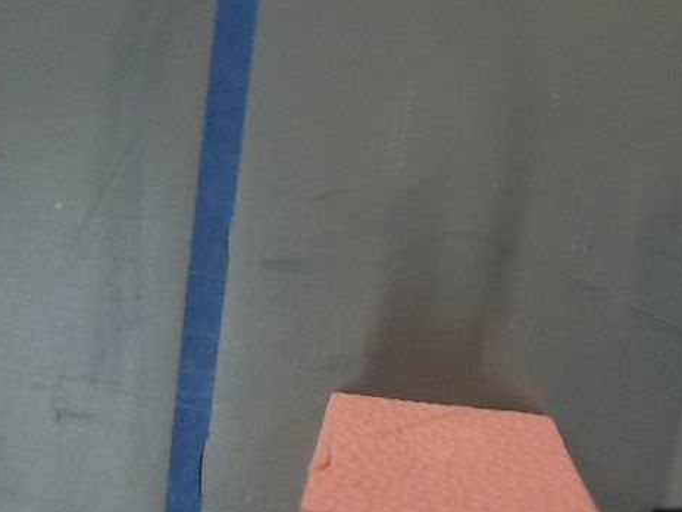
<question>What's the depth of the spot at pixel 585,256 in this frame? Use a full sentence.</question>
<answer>From where the picture was taken, the spot at pixel 585,256 is about 6.8 in away.</answer>
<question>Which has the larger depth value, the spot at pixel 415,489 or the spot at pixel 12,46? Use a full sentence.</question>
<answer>Of the spot at pixel 415,489 and the spot at pixel 12,46, the camera is farther from the spot at pixel 12,46.</answer>
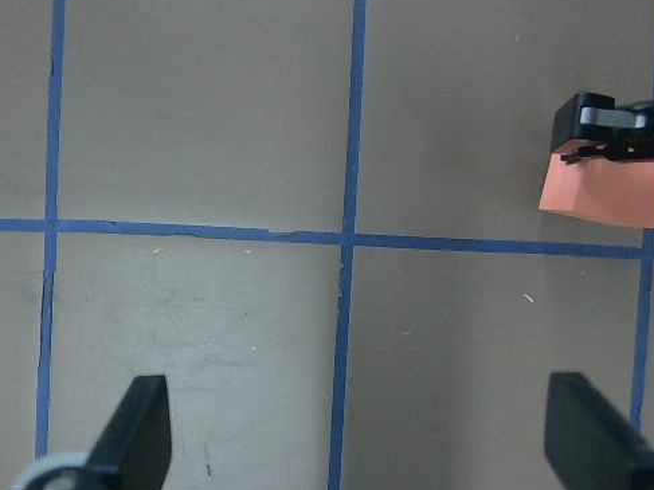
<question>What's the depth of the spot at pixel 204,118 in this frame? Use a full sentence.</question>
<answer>From where the picture was taken, the spot at pixel 204,118 is about 19.6 in away.</answer>
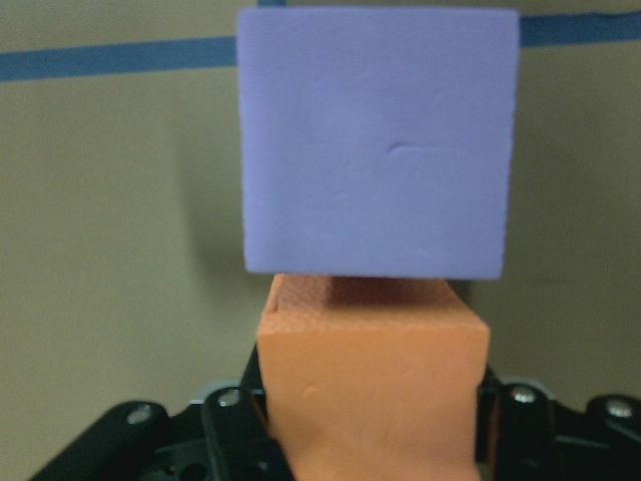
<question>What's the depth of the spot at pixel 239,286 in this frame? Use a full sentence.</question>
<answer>From where the picture was taken, the spot at pixel 239,286 is about 6.9 in away.</answer>
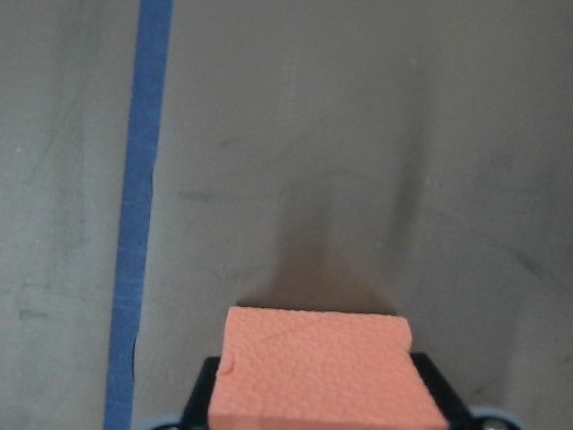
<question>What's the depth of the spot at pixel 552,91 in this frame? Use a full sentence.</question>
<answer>From where the picture was taken, the spot at pixel 552,91 is about 6.1 in away.</answer>
